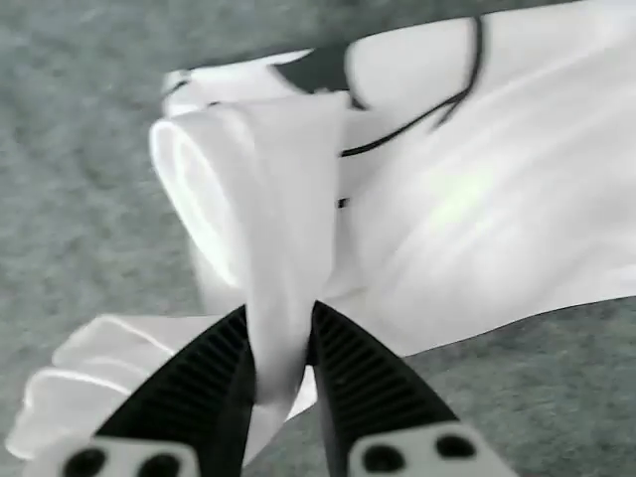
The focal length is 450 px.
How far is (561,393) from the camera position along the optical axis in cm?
21.8

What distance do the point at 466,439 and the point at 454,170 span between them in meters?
0.105

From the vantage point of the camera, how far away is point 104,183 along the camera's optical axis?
17.1 centimetres

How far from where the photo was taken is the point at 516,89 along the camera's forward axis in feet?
0.490

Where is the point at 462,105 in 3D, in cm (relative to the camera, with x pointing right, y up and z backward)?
(5.3, 4.3, -15.2)

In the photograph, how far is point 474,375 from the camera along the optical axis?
0.213m

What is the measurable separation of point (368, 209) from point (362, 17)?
0.212ft

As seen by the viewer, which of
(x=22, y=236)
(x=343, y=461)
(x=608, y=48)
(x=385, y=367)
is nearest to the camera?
(x=343, y=461)

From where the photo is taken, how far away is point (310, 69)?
150mm

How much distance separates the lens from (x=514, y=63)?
0.478 ft

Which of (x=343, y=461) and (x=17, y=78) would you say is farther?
(x=17, y=78)

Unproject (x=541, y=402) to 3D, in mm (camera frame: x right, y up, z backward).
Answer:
(114, -82, -220)

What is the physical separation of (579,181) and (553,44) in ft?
0.154

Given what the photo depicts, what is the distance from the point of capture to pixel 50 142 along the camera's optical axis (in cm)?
16.5

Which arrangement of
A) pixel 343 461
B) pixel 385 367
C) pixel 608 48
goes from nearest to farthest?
pixel 343 461 → pixel 385 367 → pixel 608 48

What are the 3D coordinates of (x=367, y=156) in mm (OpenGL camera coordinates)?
(22, 27, -159)

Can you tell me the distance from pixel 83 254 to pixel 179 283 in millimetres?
39

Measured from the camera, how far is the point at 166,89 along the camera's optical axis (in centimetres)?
15.7

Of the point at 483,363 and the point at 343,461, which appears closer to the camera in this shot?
the point at 343,461

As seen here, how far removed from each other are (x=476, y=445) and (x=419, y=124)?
0.109 meters

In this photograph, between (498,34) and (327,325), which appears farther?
(498,34)

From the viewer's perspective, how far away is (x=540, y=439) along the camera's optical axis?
230 millimetres

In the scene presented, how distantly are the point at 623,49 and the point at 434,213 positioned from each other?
0.077 metres
